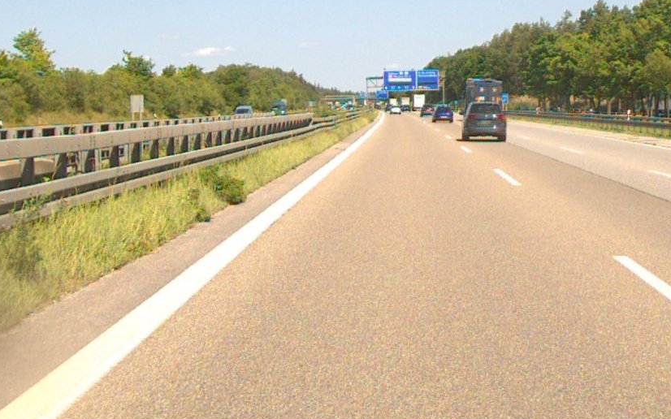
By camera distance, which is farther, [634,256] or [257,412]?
[634,256]

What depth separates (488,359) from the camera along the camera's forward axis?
25.5ft

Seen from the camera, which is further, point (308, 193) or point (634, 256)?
point (308, 193)

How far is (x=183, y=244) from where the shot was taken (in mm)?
13989

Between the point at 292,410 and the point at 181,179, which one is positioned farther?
the point at 181,179

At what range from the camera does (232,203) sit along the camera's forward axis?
19790 millimetres

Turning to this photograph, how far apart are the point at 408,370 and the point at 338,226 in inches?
332

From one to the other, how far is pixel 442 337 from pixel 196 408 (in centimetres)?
236

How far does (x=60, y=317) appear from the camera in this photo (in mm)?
9397

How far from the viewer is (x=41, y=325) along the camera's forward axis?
8.97 meters

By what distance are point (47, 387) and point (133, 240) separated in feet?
20.3

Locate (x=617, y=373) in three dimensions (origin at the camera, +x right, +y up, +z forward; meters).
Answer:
(1.60, -0.88, 7.39)

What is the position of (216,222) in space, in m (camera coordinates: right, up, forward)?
(-1.47, -0.15, 16.58)

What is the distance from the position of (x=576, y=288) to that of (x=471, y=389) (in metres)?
3.94

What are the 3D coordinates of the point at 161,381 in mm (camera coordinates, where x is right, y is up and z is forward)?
(-937, -881, 7310)

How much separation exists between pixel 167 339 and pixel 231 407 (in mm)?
1996

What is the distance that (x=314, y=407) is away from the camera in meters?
6.59

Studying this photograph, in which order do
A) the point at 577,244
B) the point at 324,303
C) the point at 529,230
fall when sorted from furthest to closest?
the point at 529,230
the point at 577,244
the point at 324,303

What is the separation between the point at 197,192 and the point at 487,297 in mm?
7639

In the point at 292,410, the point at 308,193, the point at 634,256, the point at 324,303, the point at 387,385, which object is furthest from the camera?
the point at 308,193

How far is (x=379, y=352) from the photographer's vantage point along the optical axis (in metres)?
8.04

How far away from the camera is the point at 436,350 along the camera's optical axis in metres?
7.98

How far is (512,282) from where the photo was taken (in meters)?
11.0
